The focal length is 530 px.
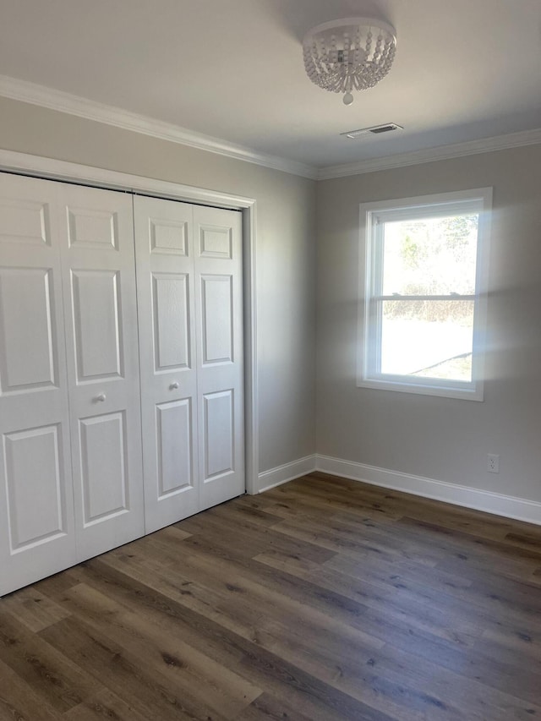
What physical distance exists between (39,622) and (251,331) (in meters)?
2.15

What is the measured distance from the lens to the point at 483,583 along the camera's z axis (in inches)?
107

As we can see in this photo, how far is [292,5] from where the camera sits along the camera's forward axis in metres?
1.81

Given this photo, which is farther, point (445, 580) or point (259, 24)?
point (445, 580)

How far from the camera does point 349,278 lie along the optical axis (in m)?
4.14

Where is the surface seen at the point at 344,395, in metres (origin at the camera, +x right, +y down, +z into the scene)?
(0.59, 0.28, 4.28)

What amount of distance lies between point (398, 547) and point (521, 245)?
200cm

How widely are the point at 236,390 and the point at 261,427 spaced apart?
0.37 metres

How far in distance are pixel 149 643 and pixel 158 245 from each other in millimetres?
2100

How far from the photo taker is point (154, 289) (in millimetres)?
3186

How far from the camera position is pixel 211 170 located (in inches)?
135

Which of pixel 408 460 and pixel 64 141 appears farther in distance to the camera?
pixel 408 460

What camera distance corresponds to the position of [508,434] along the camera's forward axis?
3.48m

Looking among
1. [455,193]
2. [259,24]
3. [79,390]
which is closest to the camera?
[259,24]

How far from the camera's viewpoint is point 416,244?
12.7 ft

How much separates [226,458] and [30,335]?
1.66 meters

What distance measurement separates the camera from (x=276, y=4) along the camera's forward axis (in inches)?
70.9

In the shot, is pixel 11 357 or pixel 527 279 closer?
pixel 11 357

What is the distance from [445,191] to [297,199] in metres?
1.09

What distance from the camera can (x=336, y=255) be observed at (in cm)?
421

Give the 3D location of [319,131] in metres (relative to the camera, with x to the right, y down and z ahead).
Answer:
(0.30, -1.38, 3.22)

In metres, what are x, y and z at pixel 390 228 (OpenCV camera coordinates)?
(0.89, -0.98, 3.99)

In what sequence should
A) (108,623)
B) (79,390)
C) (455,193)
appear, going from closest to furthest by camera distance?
(108,623) < (79,390) < (455,193)
